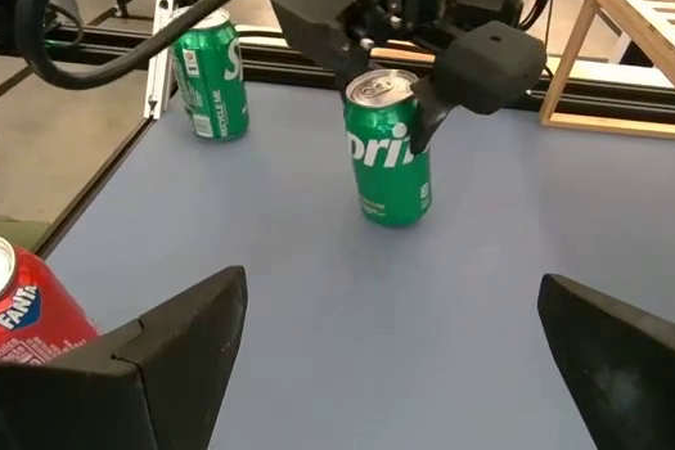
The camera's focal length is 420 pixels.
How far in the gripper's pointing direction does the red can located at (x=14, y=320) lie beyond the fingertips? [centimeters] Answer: 5.4 centimeters
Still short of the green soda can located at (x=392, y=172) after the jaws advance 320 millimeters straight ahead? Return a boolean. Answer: false
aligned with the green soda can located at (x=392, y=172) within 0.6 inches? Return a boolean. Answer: false
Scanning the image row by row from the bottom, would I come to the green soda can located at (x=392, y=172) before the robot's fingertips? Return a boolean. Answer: false
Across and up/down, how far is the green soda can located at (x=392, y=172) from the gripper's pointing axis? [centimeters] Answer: right 1.7 centimeters; down 2.7 centimeters
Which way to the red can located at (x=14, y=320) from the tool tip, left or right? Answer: left
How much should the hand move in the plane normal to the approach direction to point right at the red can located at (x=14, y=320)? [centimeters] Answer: left 15.8 centimeters; down 4.7 centimeters
